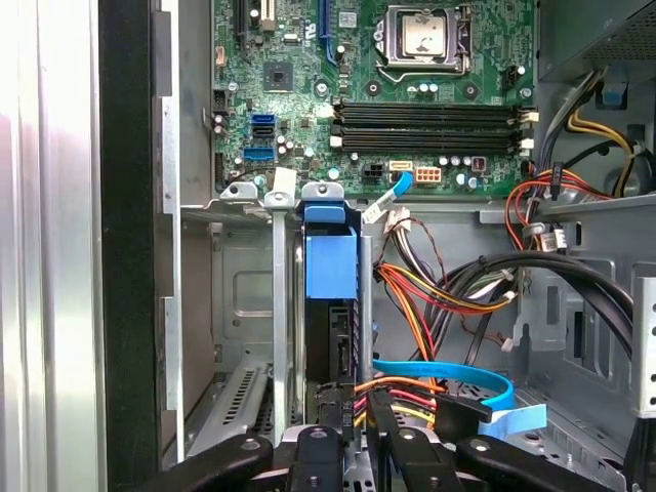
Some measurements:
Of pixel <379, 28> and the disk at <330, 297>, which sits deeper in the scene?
Pixel <379, 28>
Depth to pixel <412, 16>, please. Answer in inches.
About 12.0 inches
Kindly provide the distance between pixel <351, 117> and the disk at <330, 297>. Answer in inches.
About 7.1 inches
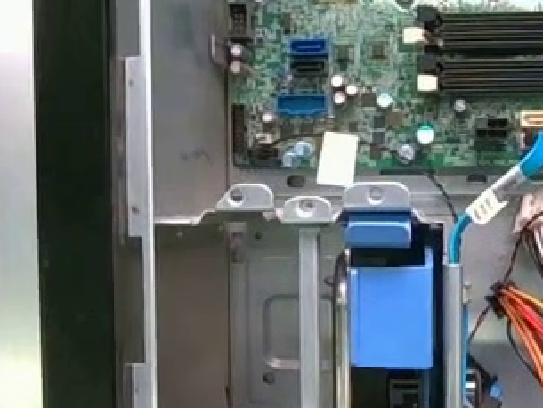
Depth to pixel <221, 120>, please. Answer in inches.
About 13.1 inches
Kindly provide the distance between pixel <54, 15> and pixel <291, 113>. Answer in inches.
About 6.2 inches
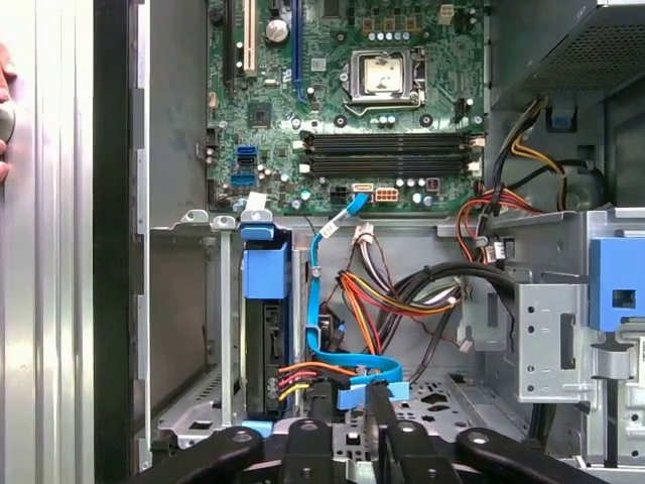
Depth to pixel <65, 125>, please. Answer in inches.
About 15.4 inches
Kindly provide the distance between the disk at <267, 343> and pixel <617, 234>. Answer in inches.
About 7.5 inches
